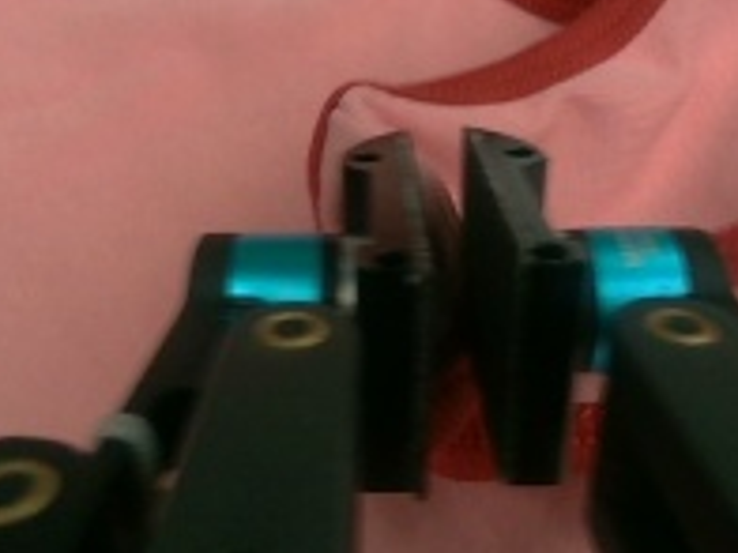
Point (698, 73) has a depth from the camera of 14.4 centimetres.
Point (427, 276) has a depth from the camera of 8.3 centimetres.
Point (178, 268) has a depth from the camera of 13.7 centimetres.
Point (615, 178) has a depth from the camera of 13.6 centimetres.
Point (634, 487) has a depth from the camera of 7.2 centimetres.
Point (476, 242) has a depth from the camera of 9.8 centimetres.
